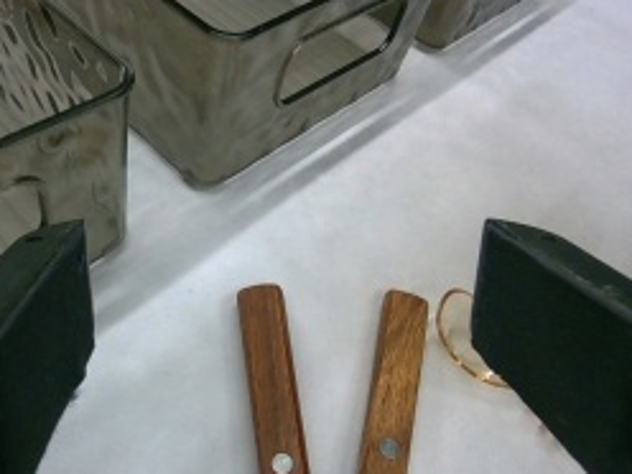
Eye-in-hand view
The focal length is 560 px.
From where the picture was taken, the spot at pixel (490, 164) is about 11.3 in away.
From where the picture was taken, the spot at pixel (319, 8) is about 7.7 in away.
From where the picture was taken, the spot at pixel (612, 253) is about 10.6 in away.
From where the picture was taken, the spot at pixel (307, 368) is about 7.6 in away.
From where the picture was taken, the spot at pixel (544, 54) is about 14.5 in away.
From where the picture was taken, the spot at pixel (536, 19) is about 15.6 in away.
